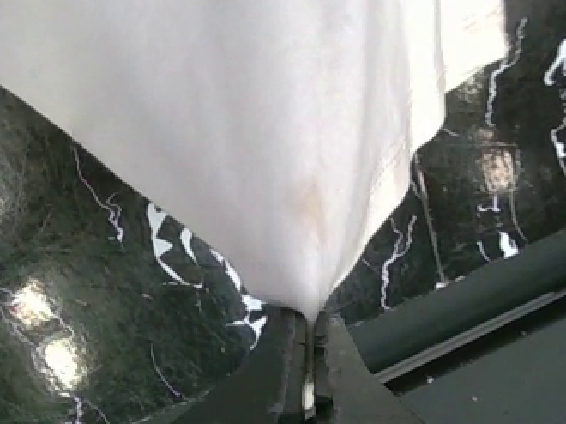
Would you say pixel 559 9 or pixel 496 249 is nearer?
pixel 559 9

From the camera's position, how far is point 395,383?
29.9 cm

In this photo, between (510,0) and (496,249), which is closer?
(510,0)

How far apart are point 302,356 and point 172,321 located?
0.510 ft

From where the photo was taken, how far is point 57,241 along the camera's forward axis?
241 millimetres

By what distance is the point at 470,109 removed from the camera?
0.267m

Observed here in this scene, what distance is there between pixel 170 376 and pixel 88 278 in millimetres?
53

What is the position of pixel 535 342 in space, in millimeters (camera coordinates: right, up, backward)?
(121, -63, -311)

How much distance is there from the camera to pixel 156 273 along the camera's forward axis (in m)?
0.254

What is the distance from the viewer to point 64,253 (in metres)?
0.243

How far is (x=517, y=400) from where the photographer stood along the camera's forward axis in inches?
12.53

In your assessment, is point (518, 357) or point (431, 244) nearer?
point (431, 244)

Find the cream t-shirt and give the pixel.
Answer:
[198,35]

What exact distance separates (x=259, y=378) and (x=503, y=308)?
0.228 metres

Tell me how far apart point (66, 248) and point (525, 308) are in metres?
0.205

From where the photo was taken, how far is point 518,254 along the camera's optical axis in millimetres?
295

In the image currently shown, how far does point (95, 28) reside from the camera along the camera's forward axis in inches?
8.39

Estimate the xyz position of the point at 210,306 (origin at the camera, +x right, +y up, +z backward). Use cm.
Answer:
(-2.8, -3.7, -26.4)
